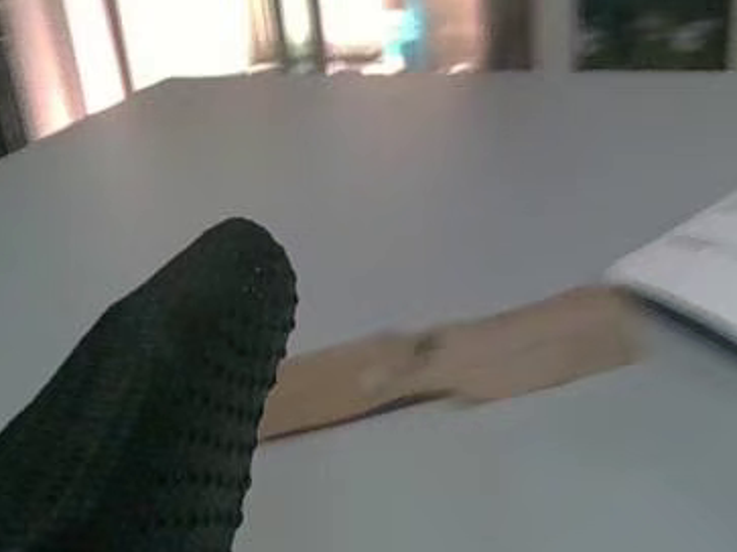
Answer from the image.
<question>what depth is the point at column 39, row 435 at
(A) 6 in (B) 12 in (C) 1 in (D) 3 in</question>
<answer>D</answer>
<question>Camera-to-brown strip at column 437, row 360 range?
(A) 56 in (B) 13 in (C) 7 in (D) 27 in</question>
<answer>B</answer>
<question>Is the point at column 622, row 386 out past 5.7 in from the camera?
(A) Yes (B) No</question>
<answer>A</answer>
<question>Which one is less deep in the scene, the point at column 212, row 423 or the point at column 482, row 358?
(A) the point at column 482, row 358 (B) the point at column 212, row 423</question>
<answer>B</answer>
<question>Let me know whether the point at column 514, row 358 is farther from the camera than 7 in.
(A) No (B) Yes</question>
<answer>B</answer>
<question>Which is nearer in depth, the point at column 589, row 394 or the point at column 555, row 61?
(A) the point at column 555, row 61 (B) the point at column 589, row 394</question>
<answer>B</answer>
